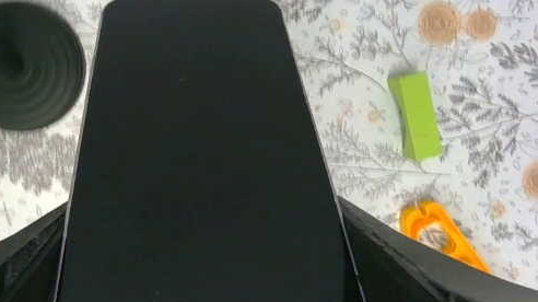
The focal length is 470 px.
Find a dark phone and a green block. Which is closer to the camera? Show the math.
Dark phone: pixel (210, 295), depth ≈ 10.5 cm
Green block: pixel (409, 88), depth ≈ 40.9 cm
Comparison: 10.5 < 40.9
Closer: dark phone
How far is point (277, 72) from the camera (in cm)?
15.4
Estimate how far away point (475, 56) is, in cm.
43.4
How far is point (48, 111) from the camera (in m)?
0.406
